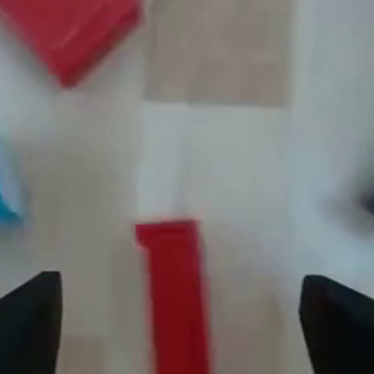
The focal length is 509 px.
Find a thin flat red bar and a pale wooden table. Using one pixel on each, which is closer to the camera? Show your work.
Thin flat red bar: at (173, 338), depth ≈ 11.8 cm
Pale wooden table: at (230, 65), depth ≈ 15.7 cm
Depths: 11.8 < 15.7
Closer: thin flat red bar
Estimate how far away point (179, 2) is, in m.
0.16
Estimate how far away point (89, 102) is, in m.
0.16
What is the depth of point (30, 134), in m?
0.16
